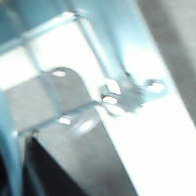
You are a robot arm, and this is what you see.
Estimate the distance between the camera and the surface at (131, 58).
9.2 inches

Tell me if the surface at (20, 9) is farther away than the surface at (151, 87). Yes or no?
no

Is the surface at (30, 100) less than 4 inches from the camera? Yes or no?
no

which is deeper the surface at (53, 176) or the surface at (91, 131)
the surface at (91, 131)

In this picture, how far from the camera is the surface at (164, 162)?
9.8 inches

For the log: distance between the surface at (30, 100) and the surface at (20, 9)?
2.6 inches

